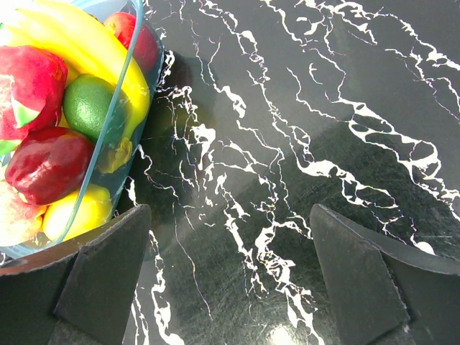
Query: I'm wondering whether the red fruit at (x=47, y=168) is less wide than 0.056 metres. Answer in JSON.
Result: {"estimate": false}
Query: what depth is the red fruit at (x=47, y=168) at
Measure in meters. Answer in JSON.
Result: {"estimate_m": 0.275}
